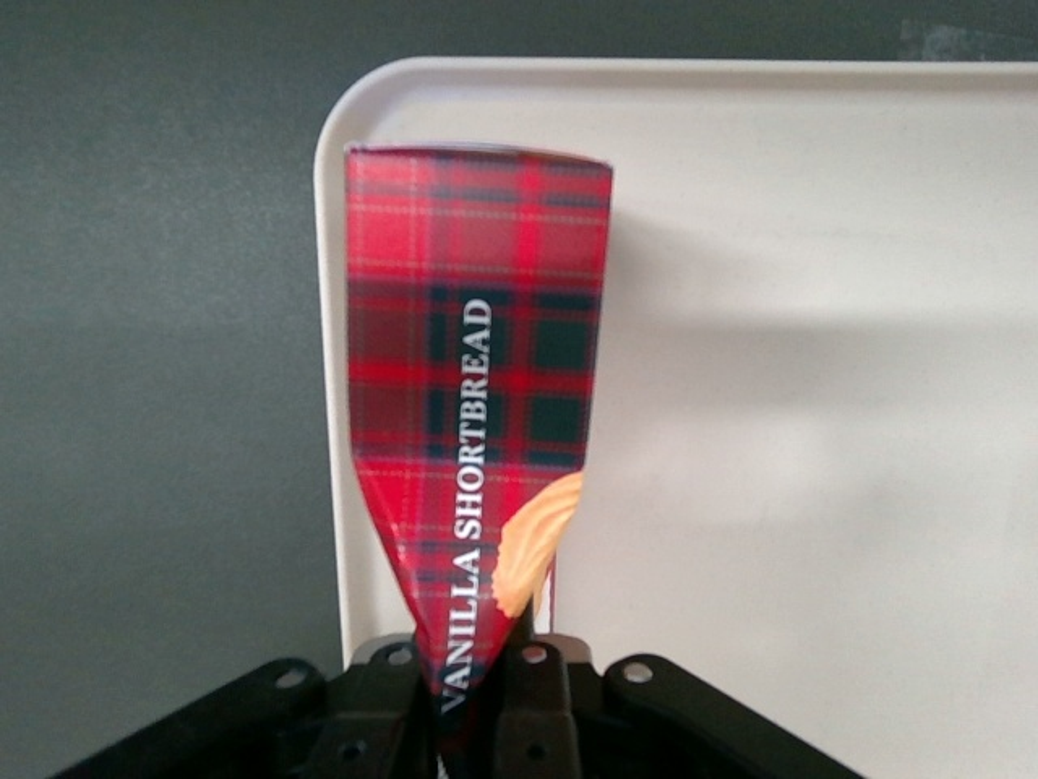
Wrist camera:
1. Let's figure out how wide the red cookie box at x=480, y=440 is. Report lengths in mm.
About 39 millimeters
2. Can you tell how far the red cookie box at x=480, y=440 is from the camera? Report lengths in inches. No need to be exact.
About 4 inches
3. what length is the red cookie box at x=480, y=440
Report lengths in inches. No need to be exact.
About 4 inches
